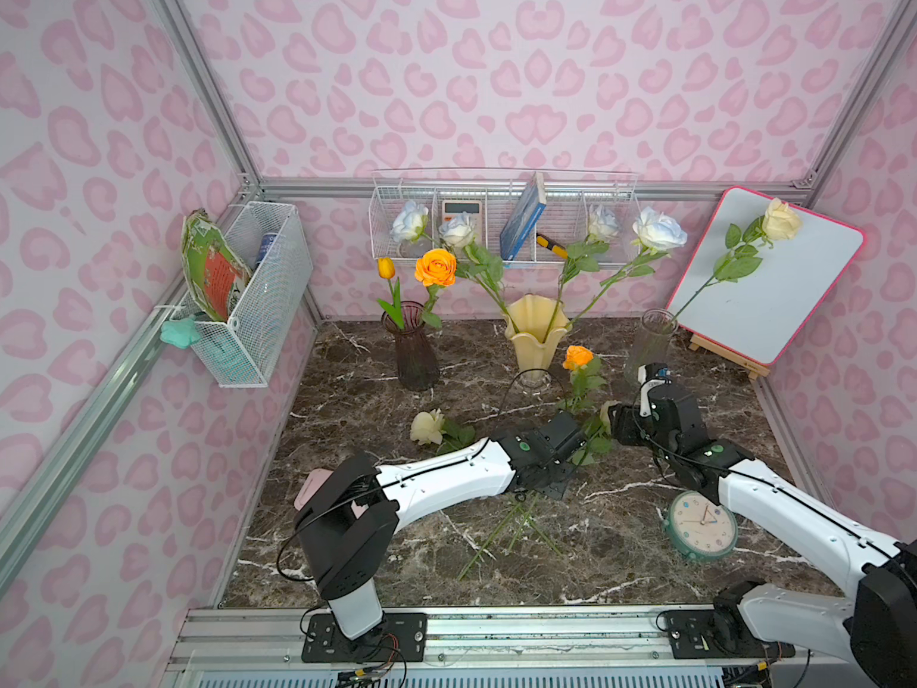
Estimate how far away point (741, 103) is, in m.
0.863
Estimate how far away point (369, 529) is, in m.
0.435
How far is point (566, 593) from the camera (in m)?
0.797
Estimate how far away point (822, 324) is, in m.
0.982
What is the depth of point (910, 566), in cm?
45.0
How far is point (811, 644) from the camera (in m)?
0.536
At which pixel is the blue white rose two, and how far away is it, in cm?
(602, 224), 83.8 cm
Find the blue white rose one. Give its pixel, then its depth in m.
(409, 224), 0.805 m
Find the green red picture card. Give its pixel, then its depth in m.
(212, 268), 0.762 m
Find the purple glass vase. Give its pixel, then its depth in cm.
(417, 363), 106.0 cm
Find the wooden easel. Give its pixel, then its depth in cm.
(752, 369), 108.1 cm
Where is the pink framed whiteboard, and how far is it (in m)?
(775, 315), 0.967 m
